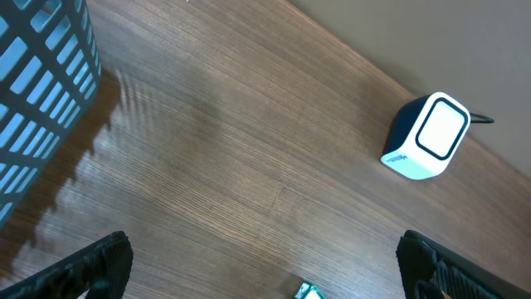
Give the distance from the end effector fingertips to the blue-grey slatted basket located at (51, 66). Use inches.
8.6 in.
